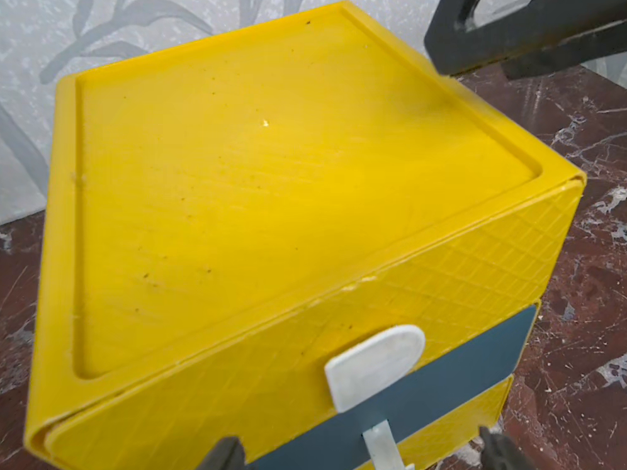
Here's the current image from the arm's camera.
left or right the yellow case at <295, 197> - Left.
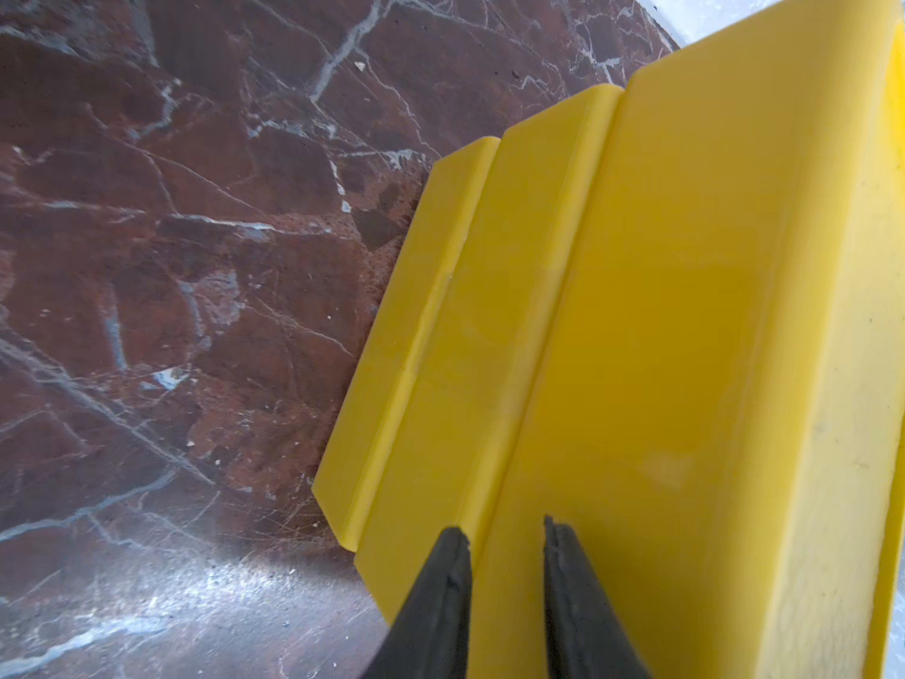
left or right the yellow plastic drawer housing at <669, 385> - Right.
